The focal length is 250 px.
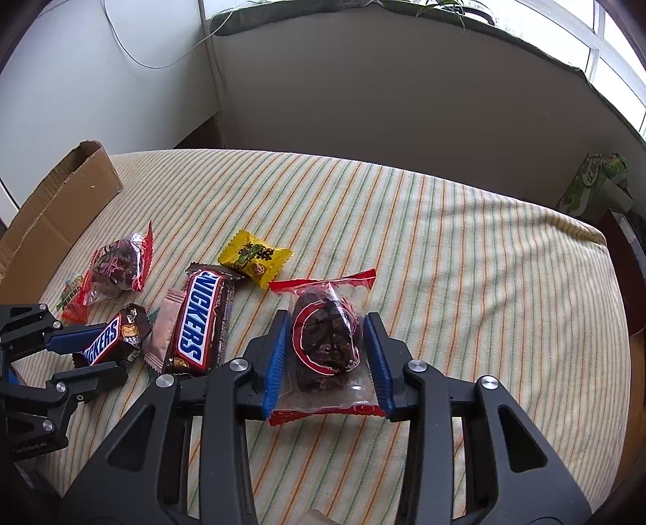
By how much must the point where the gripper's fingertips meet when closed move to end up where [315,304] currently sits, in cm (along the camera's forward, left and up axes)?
(-2.4, 0.5, 1.6)

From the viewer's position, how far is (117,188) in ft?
0.70

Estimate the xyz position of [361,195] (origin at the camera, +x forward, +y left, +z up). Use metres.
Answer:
(0.185, -0.028, 0.046)

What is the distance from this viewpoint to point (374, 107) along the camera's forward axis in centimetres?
51.7

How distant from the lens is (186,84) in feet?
1.53

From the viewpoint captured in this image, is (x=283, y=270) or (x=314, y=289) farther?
(x=283, y=270)

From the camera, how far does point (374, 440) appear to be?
9.4cm

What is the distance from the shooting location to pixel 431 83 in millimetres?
420

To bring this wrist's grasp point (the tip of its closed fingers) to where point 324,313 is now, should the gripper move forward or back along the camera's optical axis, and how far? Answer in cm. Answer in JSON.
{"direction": "back", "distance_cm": 2.8}

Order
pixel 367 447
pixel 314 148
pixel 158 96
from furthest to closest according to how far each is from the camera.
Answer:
pixel 314 148, pixel 158 96, pixel 367 447

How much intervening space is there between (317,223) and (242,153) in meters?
0.13

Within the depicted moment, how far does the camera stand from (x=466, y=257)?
0.15 meters

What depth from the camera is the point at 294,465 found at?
0.09 meters

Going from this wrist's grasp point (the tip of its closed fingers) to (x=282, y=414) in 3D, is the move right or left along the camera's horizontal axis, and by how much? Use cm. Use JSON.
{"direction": "left", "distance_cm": 1.9}

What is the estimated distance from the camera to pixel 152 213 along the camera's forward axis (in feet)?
0.61

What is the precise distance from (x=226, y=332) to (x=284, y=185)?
0.12m

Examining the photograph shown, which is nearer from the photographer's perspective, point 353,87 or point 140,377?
point 140,377

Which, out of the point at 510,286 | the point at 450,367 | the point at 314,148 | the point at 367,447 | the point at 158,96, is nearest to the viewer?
the point at 367,447

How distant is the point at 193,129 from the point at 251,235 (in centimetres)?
63.0

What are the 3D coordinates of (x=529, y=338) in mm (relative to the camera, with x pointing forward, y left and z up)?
(114, -133, -54)

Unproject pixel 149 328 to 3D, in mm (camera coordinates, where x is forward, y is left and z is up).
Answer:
(116, 103, -43)

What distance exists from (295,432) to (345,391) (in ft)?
0.12

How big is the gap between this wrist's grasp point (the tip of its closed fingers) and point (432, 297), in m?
0.06

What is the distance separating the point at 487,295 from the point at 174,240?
22.7 centimetres

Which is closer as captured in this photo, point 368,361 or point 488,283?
point 368,361

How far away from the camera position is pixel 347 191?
0.617ft

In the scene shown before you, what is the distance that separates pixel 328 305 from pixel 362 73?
56.6 cm
